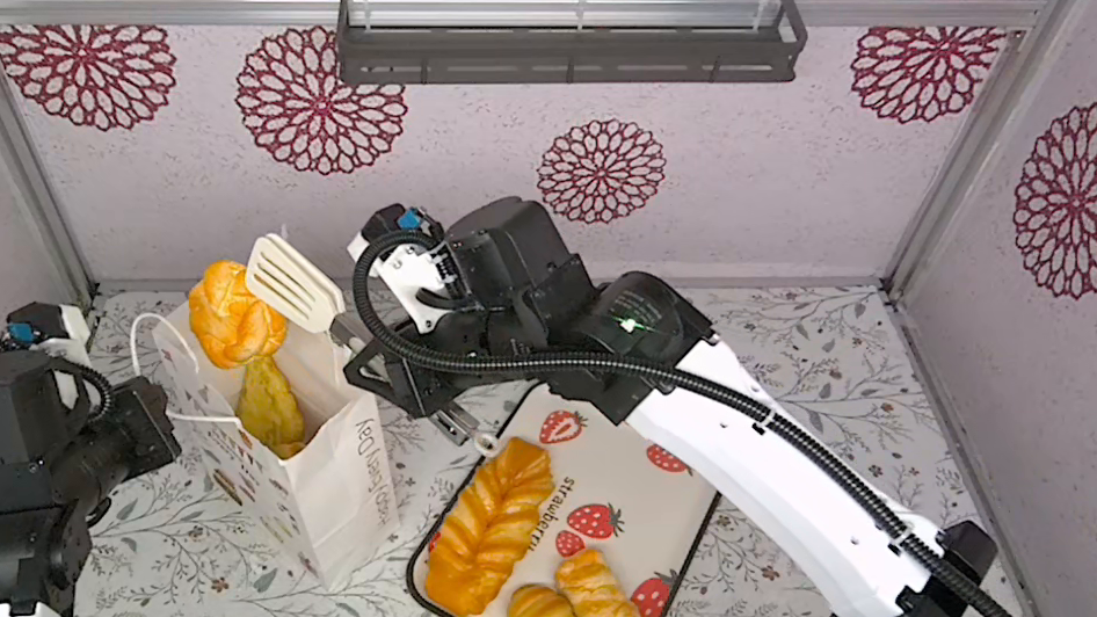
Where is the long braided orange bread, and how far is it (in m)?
(482, 539), 0.955 m
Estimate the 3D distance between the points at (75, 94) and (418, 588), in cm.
71.5
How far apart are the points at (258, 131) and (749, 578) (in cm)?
79.4
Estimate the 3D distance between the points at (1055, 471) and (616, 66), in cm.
67.5
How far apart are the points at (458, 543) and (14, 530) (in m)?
0.525
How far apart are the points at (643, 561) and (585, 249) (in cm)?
49.1
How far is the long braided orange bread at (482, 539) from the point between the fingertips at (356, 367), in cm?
33.2
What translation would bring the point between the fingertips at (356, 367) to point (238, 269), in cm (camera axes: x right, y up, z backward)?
-10.1, 8.2, -1.5
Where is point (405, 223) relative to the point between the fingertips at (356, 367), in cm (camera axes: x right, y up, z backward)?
4.5, 10.3, 9.2
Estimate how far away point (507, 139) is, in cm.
110.8
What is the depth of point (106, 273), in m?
1.266
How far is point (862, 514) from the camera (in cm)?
48.1
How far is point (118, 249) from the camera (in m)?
1.233
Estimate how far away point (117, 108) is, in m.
1.062
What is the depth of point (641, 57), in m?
0.896
